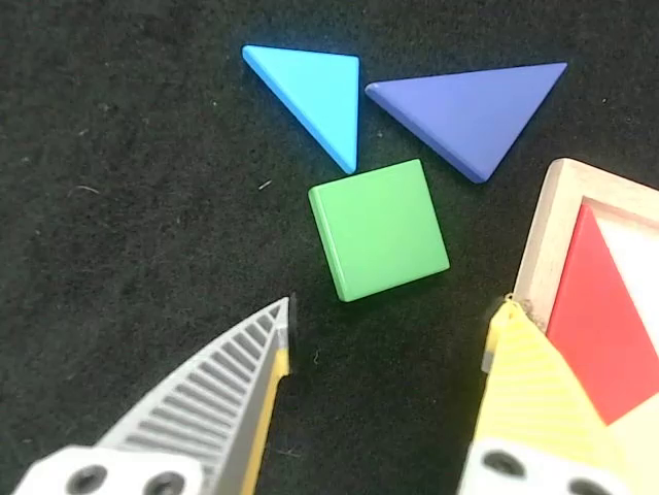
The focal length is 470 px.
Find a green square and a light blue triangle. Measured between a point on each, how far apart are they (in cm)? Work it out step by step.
Green square: pixel (380, 230), depth: about 13.9 cm
Light blue triangle: pixel (314, 98), depth: about 13.6 cm
Offset across the image: about 4.3 cm
Depth offset = 13.9 - 13.6 = 0.3 cm
Distance = sqrt(offset across the image^2 + depth offset^2) = sqrt(4.3^2 + 0.3^2) = 4.3 cm
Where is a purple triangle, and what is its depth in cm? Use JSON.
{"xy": [469, 108], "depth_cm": 14.4}
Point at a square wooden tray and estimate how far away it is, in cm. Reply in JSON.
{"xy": [545, 232], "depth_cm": 15.1}
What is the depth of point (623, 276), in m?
0.159
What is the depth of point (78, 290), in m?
0.134
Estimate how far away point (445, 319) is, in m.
0.151
